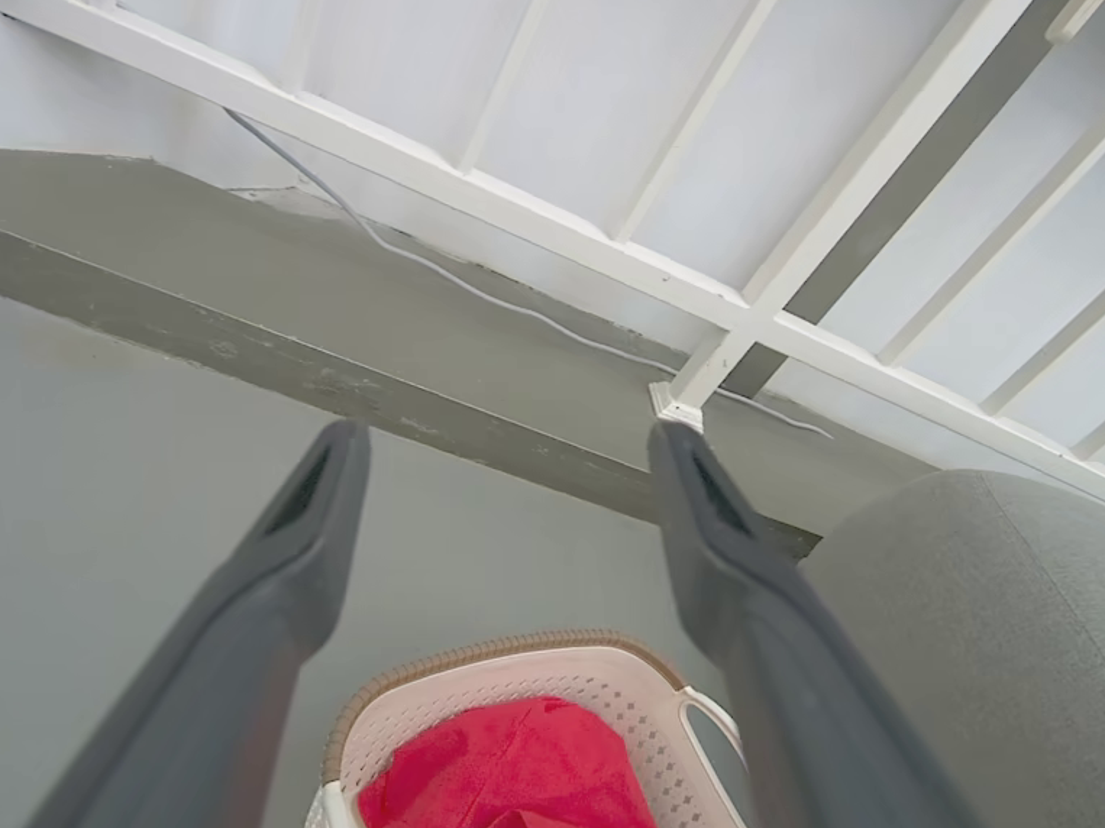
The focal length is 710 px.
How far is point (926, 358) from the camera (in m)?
1.061
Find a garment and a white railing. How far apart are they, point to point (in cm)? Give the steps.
Garment: pixel (507, 783), depth ≈ 47.4 cm
White railing: pixel (83, 19), depth ≈ 66.6 cm
Offset in the image plane ≈ 74.3 cm
Depth offset = 66.6 − 47.4 = 19.2 cm
Straight-line distance = √(offset in the image plane² + depth offset²) = √(74.3² + 19.2²) = 76.7 cm
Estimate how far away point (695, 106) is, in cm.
71.3
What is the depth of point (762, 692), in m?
0.071
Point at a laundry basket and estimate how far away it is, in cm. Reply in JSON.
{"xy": [591, 668], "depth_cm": 53.7}
